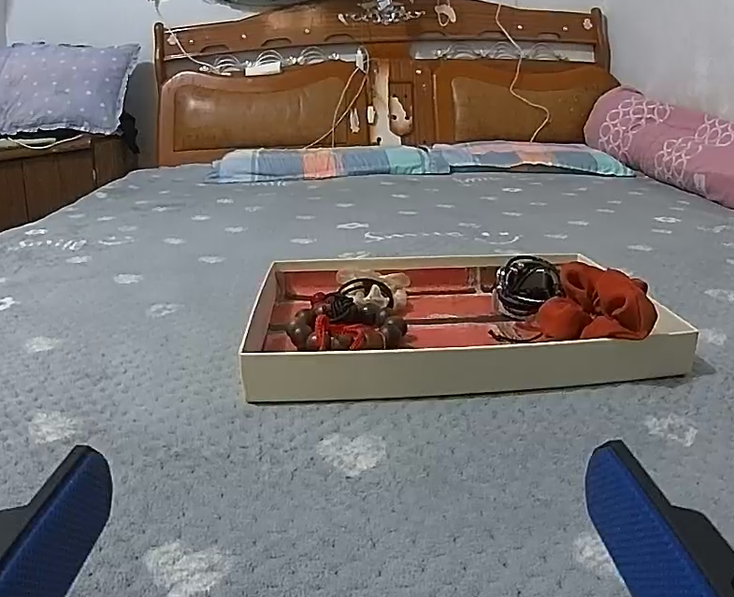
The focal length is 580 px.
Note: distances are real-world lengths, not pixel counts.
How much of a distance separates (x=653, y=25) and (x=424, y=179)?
3.508 ft

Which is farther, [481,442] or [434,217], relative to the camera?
[434,217]

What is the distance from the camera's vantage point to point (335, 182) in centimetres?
148.7

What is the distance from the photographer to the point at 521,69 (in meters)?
1.997

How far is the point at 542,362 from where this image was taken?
0.368 m

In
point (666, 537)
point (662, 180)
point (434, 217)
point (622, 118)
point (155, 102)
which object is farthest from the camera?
point (155, 102)

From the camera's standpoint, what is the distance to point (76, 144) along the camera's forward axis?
1.695 metres

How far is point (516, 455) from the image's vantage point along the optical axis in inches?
12.00

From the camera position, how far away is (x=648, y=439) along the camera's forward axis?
309 mm

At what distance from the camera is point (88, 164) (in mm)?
1727

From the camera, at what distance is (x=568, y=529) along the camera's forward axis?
24.2cm

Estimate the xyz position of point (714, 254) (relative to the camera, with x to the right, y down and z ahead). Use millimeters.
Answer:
(499, -60, 721)

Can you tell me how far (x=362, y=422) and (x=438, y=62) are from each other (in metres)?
1.934

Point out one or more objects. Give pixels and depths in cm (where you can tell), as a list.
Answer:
- shallow cream jewelry tray (467, 371): 36.7 cm
- orange-red cloth pouch (603, 311): 40.1 cm
- brown bead bracelet (346, 331)
- grey bedspread (159, 582): 20.8 cm
- dark bangle (525, 284)

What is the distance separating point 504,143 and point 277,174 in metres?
0.764

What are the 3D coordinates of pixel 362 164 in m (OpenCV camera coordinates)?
(-0.012, -0.385, 1.635)

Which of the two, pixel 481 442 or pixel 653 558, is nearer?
pixel 653 558

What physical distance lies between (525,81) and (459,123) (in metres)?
0.307
